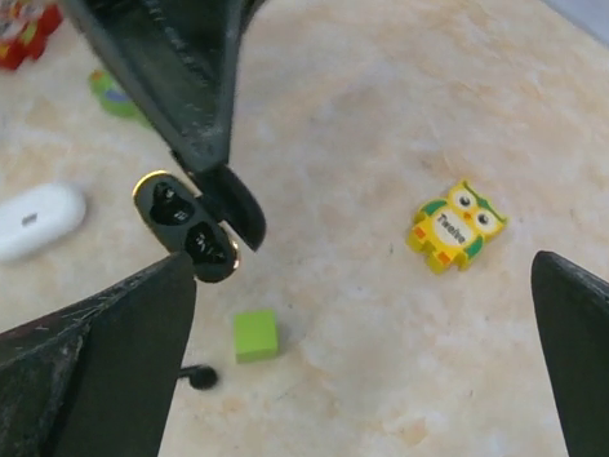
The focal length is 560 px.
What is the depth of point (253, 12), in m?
0.26
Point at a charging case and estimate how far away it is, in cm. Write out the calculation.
Position in the image: (41, 214)
Endpoints: (16, 196), (42, 248)
Apparent span = √((42 - 16)² + (248 - 196)²) = 58 px
Real span ≈ 3.8 cm
Depth = focal length · real span / apparent span = 560 · 3.8 / 58 = 36.7 cm
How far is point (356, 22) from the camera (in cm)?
53.5
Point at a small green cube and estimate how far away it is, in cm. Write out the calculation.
Position in the image: (254, 324)
Endpoints: (252, 311), (258, 360)
Apparent span = √((258 - 252)² + (360 - 311)²) = 49 px
Real span ≈ 2.9 cm
Depth = focal length · real span / apparent span = 560 · 2.9 / 49 = 33.1 cm
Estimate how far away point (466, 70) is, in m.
0.53
